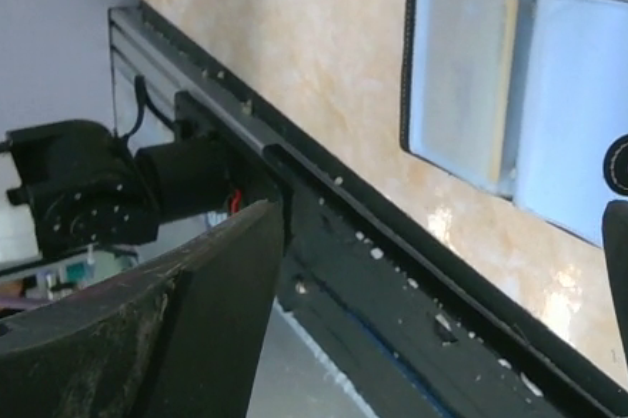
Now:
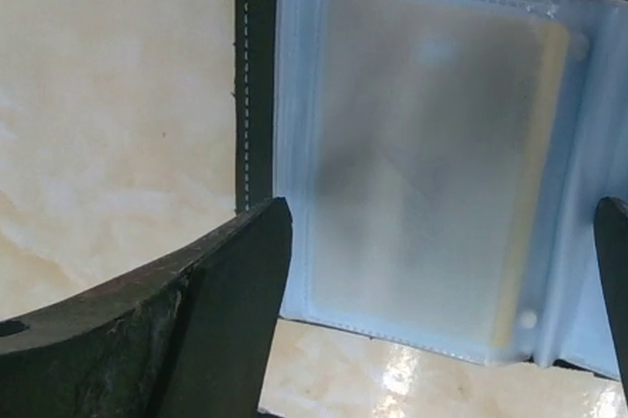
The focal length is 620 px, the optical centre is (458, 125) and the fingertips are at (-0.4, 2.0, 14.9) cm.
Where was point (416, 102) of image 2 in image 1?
[462, 35]
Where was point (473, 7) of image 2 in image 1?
out of view
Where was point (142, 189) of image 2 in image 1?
[374, 79]
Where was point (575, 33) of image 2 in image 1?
[524, 0]
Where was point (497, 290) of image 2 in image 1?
[493, 149]
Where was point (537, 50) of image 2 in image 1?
[505, 8]
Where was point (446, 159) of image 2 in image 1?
[472, 67]
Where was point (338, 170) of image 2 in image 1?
[433, 71]
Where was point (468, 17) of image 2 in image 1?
out of view
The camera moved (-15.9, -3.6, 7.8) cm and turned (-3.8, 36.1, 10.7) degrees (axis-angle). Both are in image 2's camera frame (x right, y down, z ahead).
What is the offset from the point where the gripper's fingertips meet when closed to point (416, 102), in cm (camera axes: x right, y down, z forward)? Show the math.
Same point in image 1: (462, 35)
Lens distortion: small
With the camera's turn undone = (462, 35) rotated by (3.8, -36.1, -10.7) degrees = (-18, 9)
Disparity in x = -18 - 416 = -434 px
Pixels from centre = -18 - 458 = -476 px
Depth = (focal length × move right - pixels from centre × move ahead) / disparity = (620 × (-15.9) - (-476) × 7.8) / (-434) = (-9858 - (-3712.8)) / (-434) = -6145.2 / (-434) = 14.2 cm
Right of the camera = (x - centre x) × depth / focal length = (416 - 458) × 14.2 / 620 = -1.0 cm
Down from the camera = (y - centre y) × depth / focal length = (102 - 125) × 14.2 / 620 = -0.5 cm
Offset = (right, down, depth) - fingertips = (-1.0, -0.5, 14.2) - (-0.4, 2.0, 14.9) = (-0.6, -2.5, -0.7) cm
Between the fingers? no
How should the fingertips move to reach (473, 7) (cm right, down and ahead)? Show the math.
Same point in image 1: out of view, so can't triangulate
Estimated depth ≈ 13.4 cm
Right of the camera = (x - centre x) × depth / focal length = (473 - 458) × 13.4 / 620 = 0.3 cm
Down from the camera = (y - centre y) × depth / focal length = (7 - 125) × 13.4 / 620 = -2.6 cm
Offset = (right, down, depth) - fingertips = (0.3, -2.6, 13.4) - (-0.4, 2.0, 14.9) = (0.7, -4.6, -1.5) cm
Between the fingers? no
